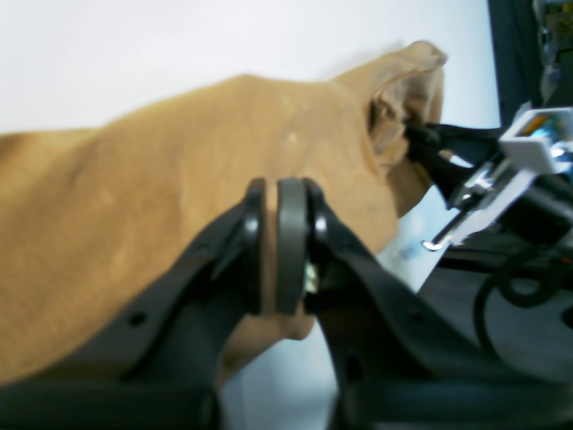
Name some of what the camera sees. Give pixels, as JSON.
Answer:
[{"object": "T-shirt", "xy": [132, 208]}]

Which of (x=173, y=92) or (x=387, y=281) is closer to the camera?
(x=387, y=281)

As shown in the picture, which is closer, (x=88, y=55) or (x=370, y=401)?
(x=370, y=401)

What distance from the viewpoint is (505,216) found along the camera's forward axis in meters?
0.300

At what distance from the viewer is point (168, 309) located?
65 mm

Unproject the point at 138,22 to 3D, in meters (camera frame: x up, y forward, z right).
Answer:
(0.086, 0.144, -0.066)

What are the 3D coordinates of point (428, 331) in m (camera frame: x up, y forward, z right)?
(-0.022, 0.062, 0.027)

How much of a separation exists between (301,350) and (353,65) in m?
0.236

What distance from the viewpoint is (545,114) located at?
0.858 ft

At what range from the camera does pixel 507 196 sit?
28.4 centimetres

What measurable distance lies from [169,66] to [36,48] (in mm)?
53

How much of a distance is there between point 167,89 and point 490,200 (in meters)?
0.278

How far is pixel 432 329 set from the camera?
6.2 cm

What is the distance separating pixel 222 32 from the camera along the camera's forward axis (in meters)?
0.178

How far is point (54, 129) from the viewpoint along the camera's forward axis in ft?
0.395

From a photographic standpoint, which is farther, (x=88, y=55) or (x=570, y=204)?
(x=570, y=204)

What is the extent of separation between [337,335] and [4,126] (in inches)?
5.13

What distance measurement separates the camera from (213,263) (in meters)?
0.083
